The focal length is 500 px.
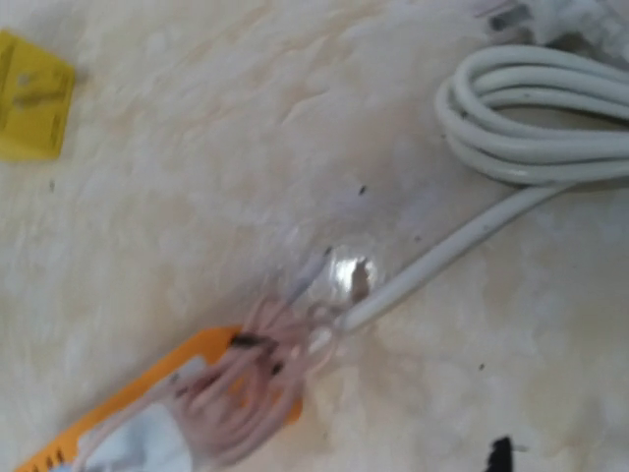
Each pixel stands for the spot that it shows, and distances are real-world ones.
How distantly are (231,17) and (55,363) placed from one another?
213 millimetres

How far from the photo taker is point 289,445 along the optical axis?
206mm

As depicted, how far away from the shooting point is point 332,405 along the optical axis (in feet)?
0.661

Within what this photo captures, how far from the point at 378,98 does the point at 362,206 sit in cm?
4.8

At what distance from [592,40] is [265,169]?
0.148 m

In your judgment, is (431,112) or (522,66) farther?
(431,112)

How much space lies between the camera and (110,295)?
0.252 m

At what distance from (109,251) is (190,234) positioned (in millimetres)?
53

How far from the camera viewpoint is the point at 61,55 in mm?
294

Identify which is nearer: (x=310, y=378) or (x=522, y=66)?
(x=522, y=66)

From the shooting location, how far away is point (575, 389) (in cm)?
16.9

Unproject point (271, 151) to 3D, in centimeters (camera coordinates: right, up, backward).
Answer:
(-1.7, 3.9, -22.8)

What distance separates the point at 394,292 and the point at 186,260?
10.1cm

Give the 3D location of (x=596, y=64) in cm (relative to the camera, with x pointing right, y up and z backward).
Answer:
(11.0, 6.6, -17.2)

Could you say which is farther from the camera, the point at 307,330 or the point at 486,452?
the point at 307,330

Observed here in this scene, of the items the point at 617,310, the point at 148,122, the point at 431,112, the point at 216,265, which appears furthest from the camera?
the point at 148,122

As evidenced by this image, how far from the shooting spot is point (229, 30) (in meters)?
0.247

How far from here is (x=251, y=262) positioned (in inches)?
8.82

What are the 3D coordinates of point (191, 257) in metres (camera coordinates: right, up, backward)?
(-0.057, -0.010, -0.236)

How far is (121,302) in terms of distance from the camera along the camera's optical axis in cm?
24.8

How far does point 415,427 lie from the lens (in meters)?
0.188

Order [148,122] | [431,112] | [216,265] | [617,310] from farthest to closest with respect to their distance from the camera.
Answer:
[148,122] → [216,265] → [431,112] → [617,310]

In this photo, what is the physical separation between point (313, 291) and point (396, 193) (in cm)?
5.4
